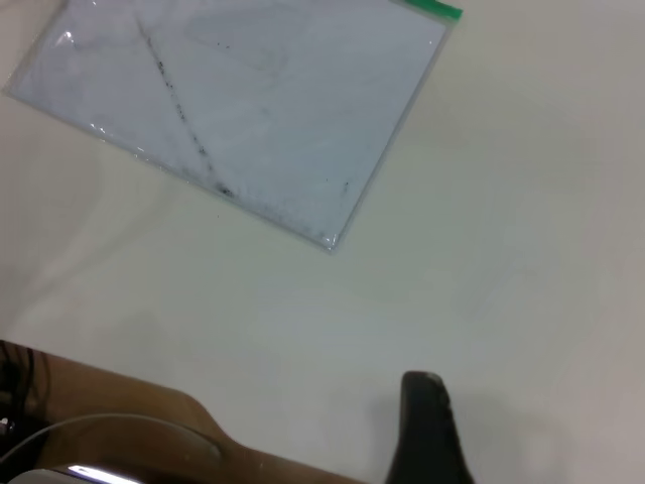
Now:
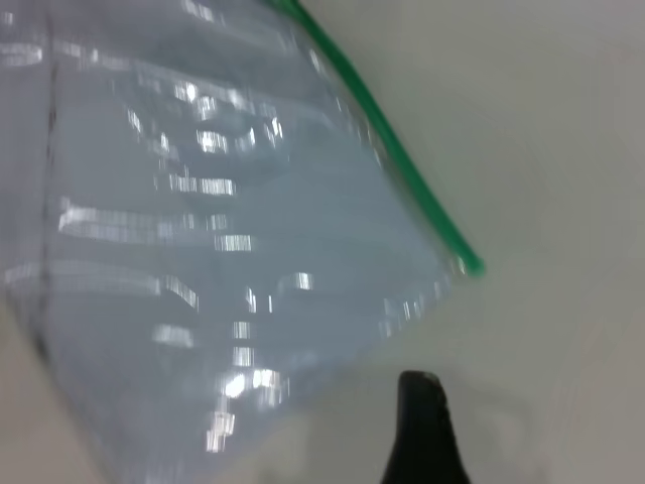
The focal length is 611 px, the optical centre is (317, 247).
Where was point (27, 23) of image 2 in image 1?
out of view
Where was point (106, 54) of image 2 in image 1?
out of view
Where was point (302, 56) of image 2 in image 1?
out of view
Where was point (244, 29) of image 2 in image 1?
out of view
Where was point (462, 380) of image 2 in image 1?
[486, 182]
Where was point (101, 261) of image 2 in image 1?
[224, 133]
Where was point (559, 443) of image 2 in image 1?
[562, 215]
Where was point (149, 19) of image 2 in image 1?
out of view
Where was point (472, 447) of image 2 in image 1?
[497, 224]
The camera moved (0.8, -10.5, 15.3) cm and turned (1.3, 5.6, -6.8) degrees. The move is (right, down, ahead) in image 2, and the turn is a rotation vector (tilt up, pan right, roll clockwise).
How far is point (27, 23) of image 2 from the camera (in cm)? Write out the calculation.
Match in image 1: out of view, so can't triangulate
Depth ≈ 39.4 cm
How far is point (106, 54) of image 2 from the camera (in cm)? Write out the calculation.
Match in image 1: out of view, so can't triangulate
Depth ≈ 39.2 cm
